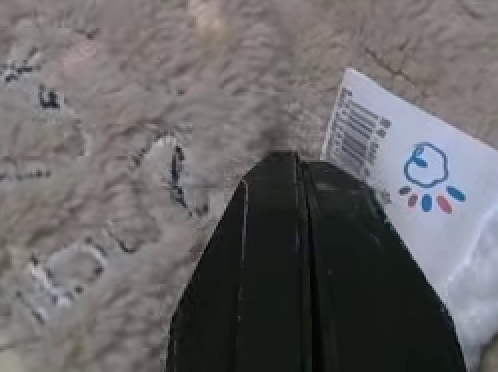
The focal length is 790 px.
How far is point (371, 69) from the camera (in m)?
0.124
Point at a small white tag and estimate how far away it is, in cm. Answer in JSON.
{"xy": [435, 175], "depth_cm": 11.0}
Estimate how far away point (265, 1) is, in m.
0.134
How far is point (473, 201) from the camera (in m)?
0.107
